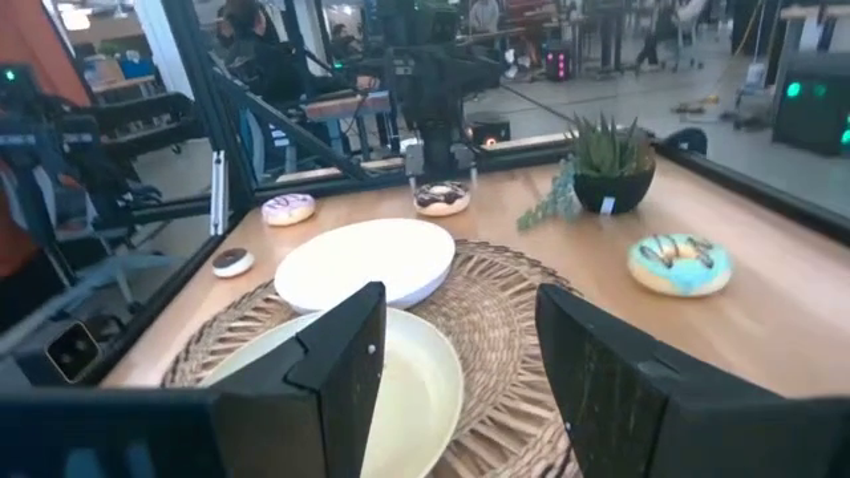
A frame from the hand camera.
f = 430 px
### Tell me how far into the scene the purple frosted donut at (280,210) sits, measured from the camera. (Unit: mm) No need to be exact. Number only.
680

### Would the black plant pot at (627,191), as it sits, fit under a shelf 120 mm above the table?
yes

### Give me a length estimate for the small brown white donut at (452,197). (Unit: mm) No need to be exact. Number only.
81

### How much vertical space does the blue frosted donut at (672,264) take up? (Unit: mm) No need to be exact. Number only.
29

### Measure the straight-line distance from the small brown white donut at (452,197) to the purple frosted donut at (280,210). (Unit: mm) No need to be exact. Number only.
273

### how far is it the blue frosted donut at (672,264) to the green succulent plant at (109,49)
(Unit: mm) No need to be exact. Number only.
4330

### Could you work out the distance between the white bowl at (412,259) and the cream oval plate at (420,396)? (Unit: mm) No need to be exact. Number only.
207

